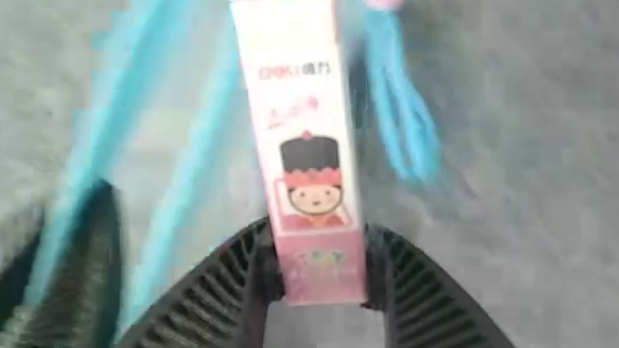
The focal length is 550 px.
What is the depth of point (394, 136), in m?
0.263
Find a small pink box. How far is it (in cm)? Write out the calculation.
Location: (302, 101)
Edge pixels: (258, 153), (353, 142)
Span in the image = sqrt((353 - 258)^2 + (153 - 142)^2) = 96 px
Actual span: about 2.0 cm
Distance from the camera = focal length * actual span / span in the image = 550 * 2.0 / 96 = 11.5 cm
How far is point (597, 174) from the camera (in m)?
0.250
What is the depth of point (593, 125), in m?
0.251
